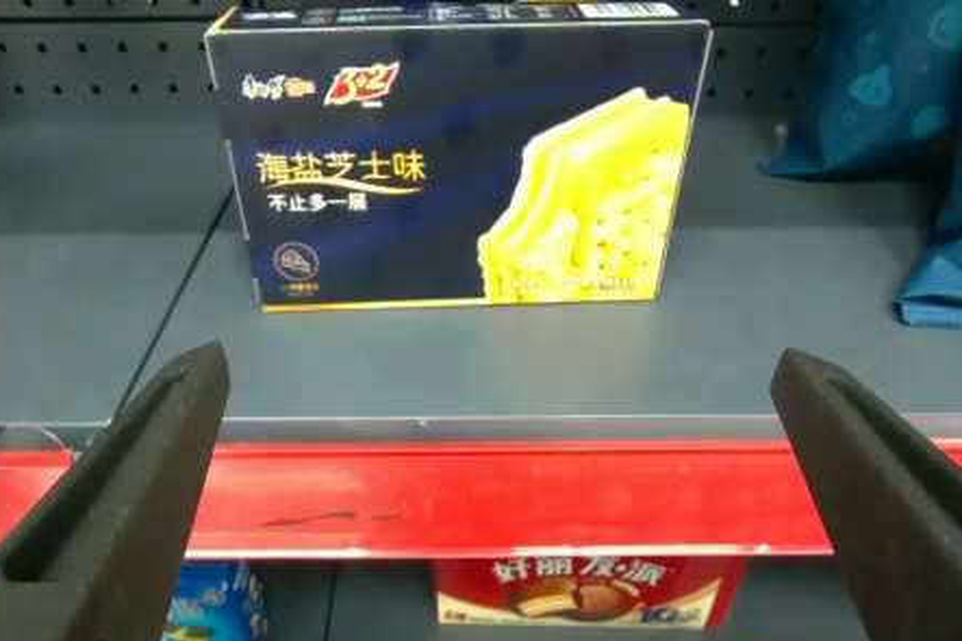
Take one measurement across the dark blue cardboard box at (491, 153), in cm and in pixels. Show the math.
Physical span ≈ 17.5 cm
Opposite edges: (232, 160), (687, 148)
Apparent span = √((687 - 232)² + (160 - 148)²) = 455 px
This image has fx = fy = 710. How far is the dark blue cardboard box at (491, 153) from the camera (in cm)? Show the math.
Distance from the camera = focal length · physical span / apparent span = 710 · 17.5 / 455 = 27.3 cm
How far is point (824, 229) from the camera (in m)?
0.349
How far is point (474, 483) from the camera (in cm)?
24.5
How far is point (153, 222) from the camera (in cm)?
35.6
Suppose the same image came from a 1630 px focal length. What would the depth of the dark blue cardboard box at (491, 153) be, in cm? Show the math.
Distance from the camera = focal length · physical span / apparent span = 1630 · 17.5 / 455 = 62.7 cm
